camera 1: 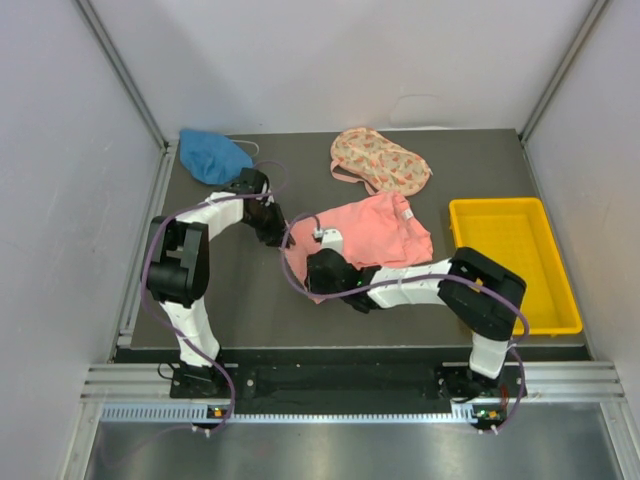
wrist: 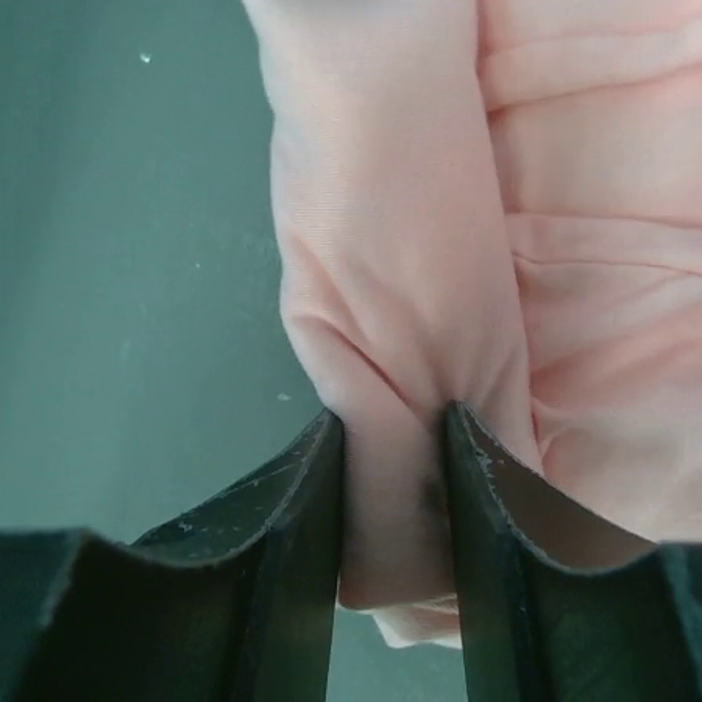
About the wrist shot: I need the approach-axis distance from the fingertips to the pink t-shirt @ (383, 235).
0.020 meters
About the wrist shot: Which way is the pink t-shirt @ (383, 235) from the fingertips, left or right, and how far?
0.003 meters left
